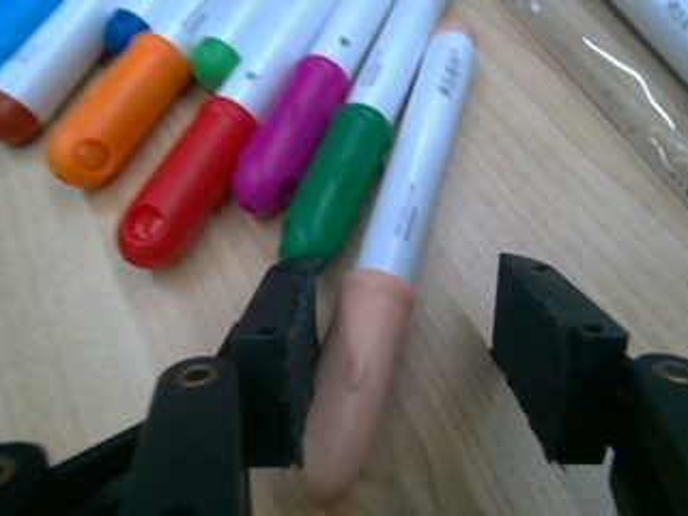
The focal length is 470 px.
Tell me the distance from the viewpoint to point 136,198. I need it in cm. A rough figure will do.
11 cm
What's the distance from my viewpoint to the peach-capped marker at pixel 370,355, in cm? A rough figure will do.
10 cm
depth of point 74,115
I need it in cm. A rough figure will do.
12 cm
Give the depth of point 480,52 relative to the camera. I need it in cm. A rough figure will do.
15 cm
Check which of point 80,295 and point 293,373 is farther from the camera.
Point 80,295
